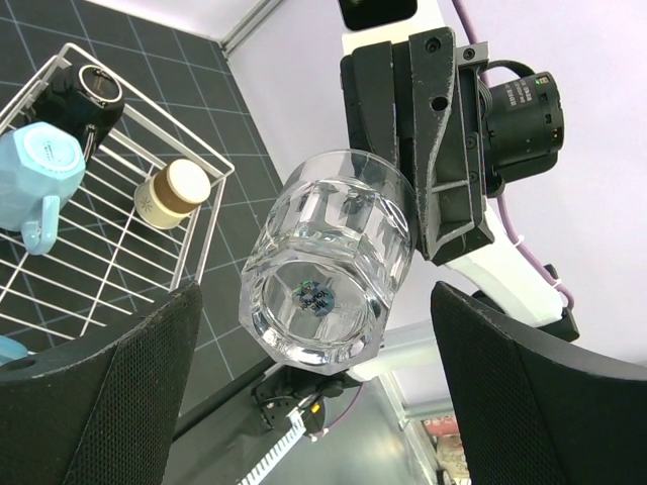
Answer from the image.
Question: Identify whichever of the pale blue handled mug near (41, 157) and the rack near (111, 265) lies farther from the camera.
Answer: rack

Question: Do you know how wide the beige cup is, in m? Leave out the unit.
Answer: 0.068

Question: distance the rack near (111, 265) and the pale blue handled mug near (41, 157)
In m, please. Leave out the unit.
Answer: 0.199

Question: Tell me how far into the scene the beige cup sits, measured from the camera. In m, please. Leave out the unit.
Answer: 0.521

